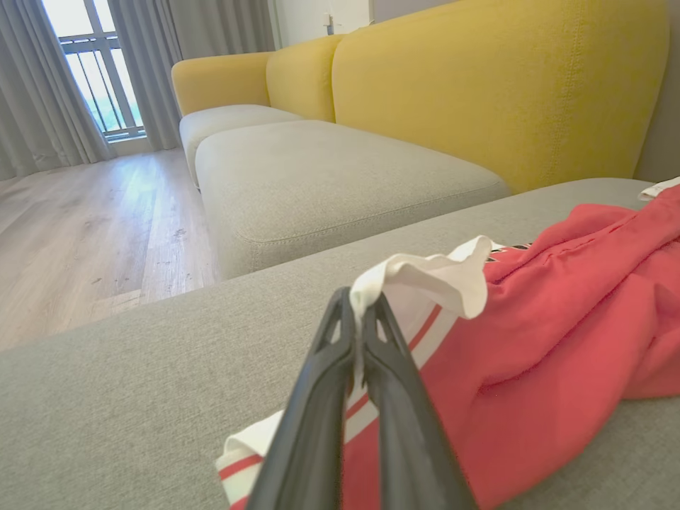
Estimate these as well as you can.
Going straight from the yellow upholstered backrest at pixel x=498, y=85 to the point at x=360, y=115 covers 26.9in.
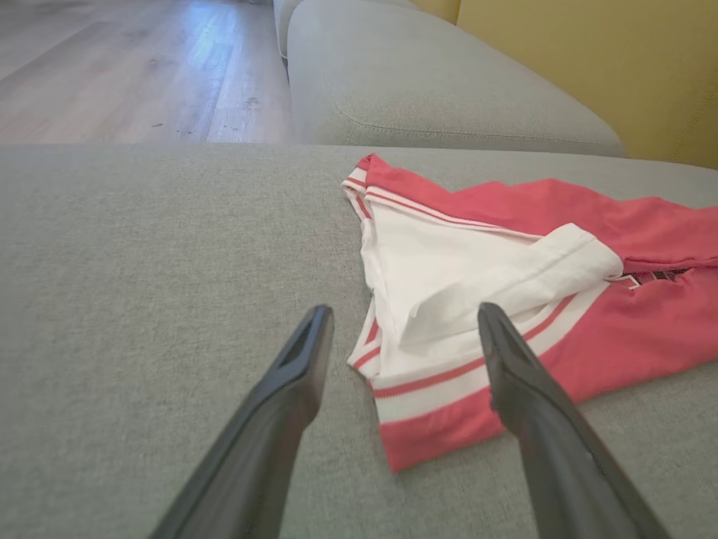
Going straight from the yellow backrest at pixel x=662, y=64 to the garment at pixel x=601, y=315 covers 27.4in.
